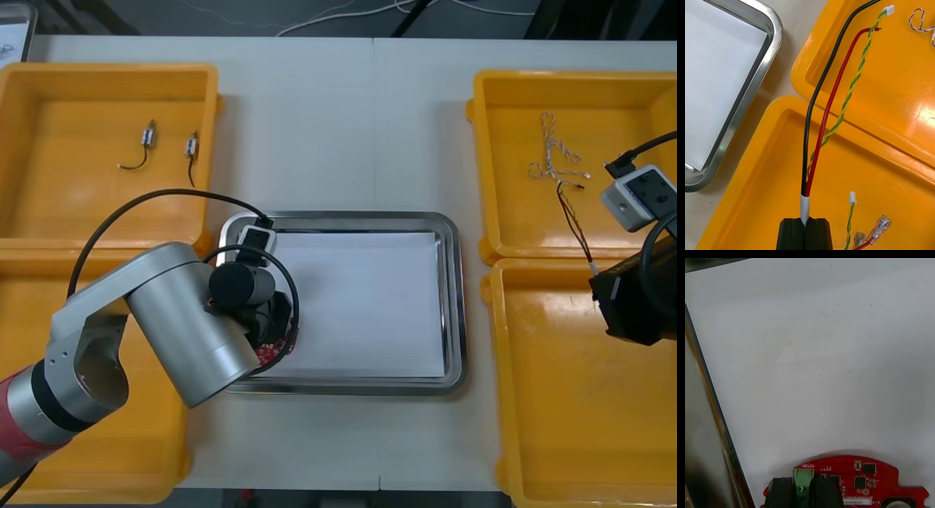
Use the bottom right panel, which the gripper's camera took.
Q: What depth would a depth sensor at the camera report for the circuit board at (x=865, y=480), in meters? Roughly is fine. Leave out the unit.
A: 0.11
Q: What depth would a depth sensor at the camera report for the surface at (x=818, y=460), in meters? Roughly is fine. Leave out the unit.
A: 0.11
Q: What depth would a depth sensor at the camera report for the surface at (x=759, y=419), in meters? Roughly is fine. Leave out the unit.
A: 0.11
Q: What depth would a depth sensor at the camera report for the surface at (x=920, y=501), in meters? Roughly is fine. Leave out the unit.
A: 0.11
